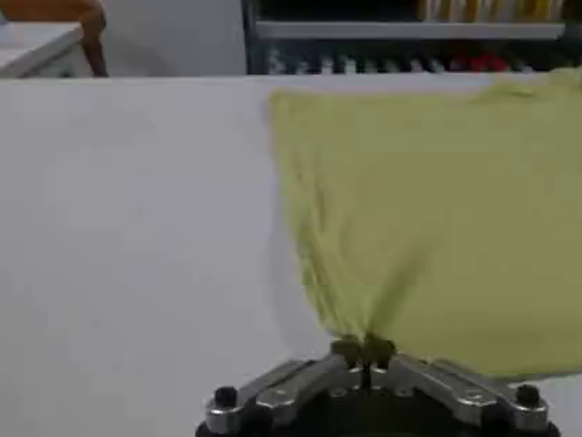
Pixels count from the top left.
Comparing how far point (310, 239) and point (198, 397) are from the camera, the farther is point (310, 239).
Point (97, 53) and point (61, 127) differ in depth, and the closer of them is point (61, 127).
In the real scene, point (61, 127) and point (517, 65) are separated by 56.0 in, point to point.
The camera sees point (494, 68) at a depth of 53.1 in.
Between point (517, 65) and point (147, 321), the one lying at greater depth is point (517, 65).
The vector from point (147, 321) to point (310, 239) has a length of 4.5 in.
